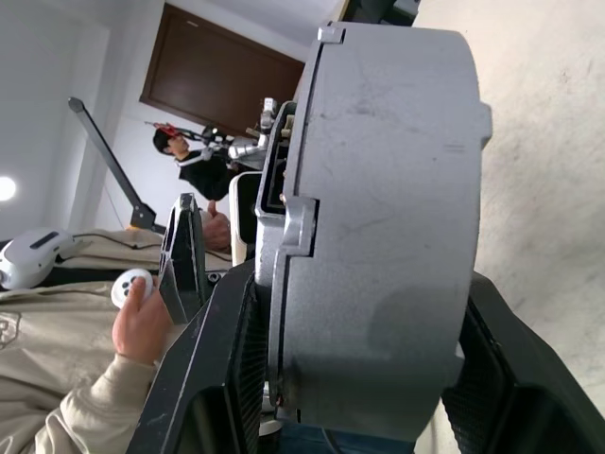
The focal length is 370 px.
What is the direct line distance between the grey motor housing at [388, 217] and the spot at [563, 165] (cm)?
22 cm.
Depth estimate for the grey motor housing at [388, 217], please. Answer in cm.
6 cm.
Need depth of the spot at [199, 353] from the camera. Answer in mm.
63 mm.
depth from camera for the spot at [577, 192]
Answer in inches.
8 in.
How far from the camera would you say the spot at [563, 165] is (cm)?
22 cm.
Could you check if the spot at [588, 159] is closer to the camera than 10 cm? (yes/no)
No.
